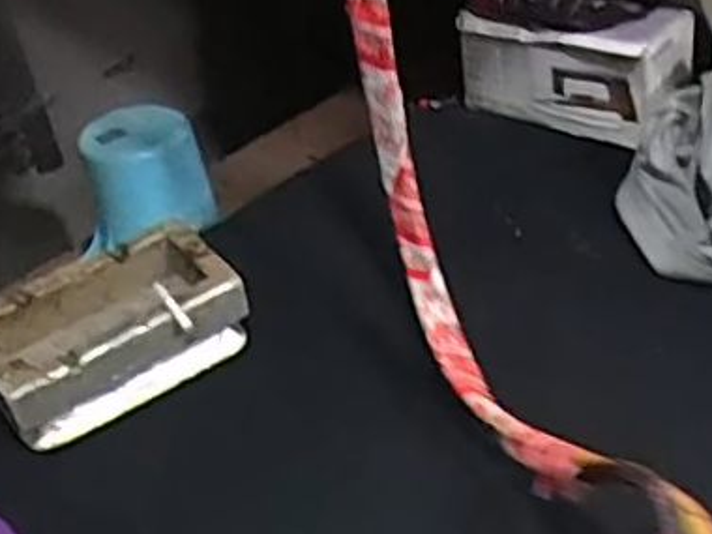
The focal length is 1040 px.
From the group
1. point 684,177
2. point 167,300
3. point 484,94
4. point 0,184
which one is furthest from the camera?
point 0,184

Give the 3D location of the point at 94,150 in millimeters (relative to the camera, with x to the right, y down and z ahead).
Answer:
(-258, -114, 1080)

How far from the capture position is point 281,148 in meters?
1.331

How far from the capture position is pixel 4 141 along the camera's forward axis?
145.8 cm

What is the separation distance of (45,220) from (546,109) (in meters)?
0.756

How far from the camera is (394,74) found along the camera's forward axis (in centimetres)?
78.1

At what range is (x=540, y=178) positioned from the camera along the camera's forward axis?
3.637ft

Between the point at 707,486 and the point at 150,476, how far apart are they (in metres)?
0.592

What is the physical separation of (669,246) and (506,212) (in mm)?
168

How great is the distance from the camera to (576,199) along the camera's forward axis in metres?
1.077

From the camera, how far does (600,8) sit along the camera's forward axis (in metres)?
1.120

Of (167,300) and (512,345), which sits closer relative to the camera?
(167,300)

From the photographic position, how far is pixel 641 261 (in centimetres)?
100.6

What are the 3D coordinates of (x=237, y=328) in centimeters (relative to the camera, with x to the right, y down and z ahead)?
(-10.8, 5.7, 96.7)

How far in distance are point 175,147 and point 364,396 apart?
0.332 m

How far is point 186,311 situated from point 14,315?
0.153m

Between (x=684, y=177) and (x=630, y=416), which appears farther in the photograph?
(x=630, y=416)

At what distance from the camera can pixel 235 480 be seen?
0.912 metres

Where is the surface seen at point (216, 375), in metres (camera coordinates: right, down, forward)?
(-0.125, 0.098, 0.952)

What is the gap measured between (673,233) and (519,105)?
279 mm

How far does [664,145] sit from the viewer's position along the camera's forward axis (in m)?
1.022

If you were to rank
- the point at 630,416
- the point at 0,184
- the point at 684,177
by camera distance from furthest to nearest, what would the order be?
the point at 0,184, the point at 630,416, the point at 684,177
